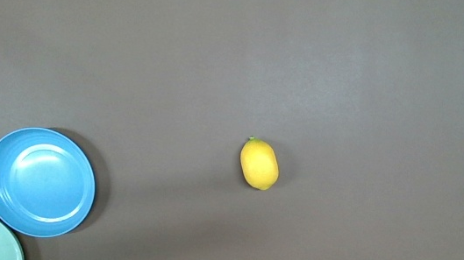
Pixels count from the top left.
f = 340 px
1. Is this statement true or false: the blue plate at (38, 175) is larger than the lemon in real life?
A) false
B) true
B
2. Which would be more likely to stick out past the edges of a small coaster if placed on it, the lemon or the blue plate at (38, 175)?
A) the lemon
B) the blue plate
B
